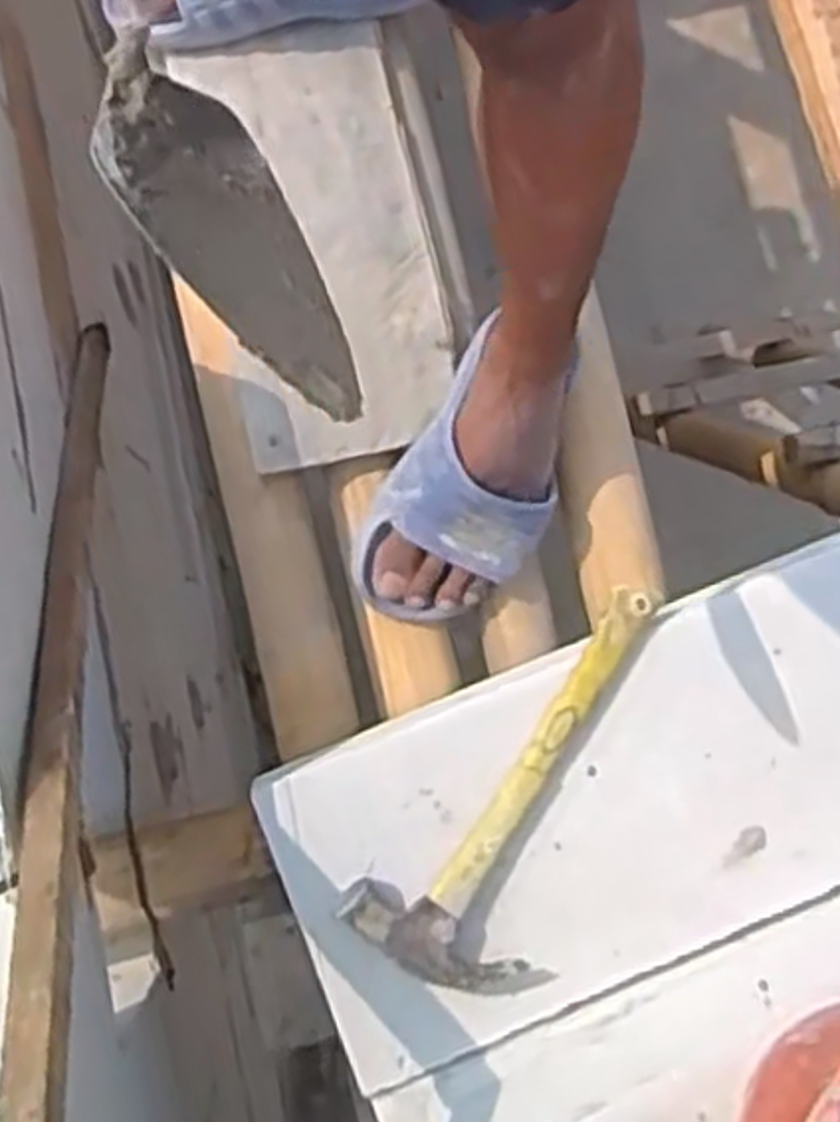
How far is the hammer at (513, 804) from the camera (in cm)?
78.4
